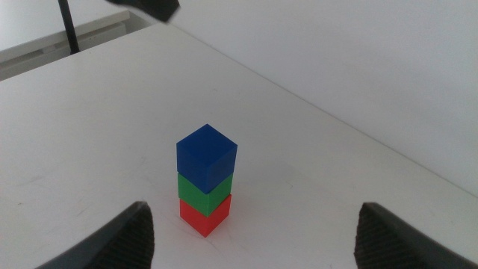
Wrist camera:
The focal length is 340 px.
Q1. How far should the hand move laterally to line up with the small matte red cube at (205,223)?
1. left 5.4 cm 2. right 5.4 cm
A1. 1. left 5.4 cm

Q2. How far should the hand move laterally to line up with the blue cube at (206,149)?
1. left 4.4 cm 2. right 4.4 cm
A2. 1. left 4.4 cm

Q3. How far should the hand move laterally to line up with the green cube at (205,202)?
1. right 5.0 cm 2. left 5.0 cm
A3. 2. left 5.0 cm

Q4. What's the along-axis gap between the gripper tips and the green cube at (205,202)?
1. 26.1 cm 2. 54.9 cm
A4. 1. 26.1 cm

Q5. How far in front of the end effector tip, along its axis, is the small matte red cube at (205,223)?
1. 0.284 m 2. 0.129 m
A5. 1. 0.284 m

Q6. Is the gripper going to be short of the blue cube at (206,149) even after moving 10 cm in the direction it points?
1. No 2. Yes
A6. 2. Yes

